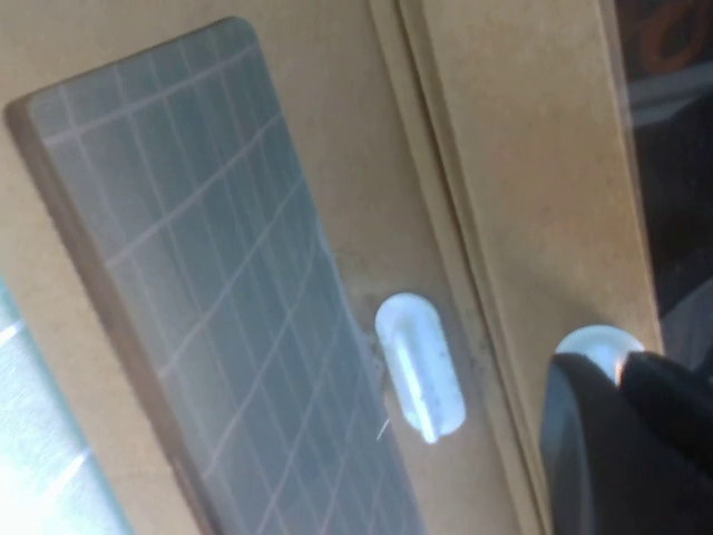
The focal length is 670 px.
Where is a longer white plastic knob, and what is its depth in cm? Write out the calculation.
Pixel: (418, 368)
Edges: (390, 377), (451, 356)
Apparent size = √((451 − 390)² + (377 − 356)²) = 65 px
Physical size ≈ 1.6 cm
Distance from the camera = focal length × physical size ÷ apparent size = 670 × 1.6 ÷ 65 = 16.5 cm
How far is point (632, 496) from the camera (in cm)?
7.1
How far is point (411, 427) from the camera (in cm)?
17.9
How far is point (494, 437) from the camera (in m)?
0.171
